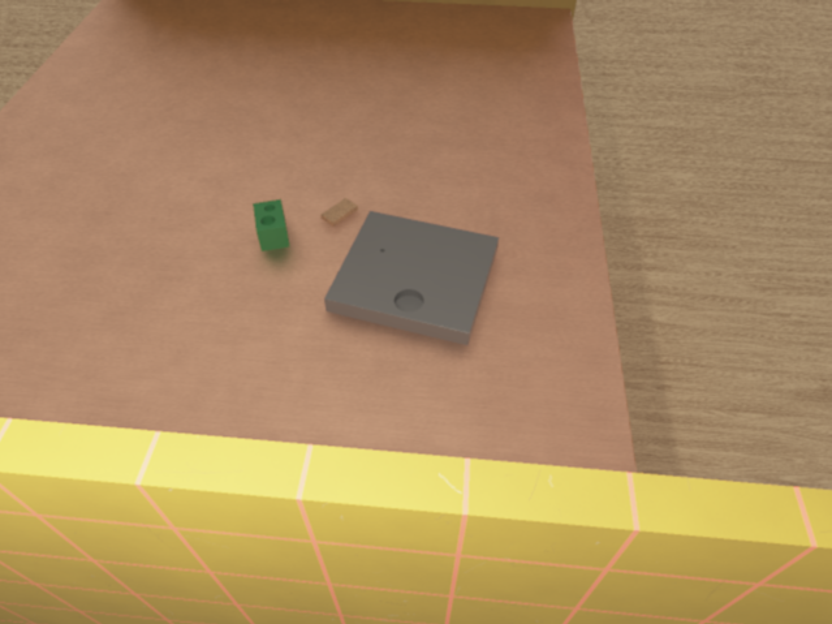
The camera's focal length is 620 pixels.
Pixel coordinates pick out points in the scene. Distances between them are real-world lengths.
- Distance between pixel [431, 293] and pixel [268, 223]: 28 cm
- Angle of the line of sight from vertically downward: 39°
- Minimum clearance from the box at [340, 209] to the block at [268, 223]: 6 cm
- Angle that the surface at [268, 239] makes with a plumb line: 0°
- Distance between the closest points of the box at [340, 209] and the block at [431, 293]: 4 cm
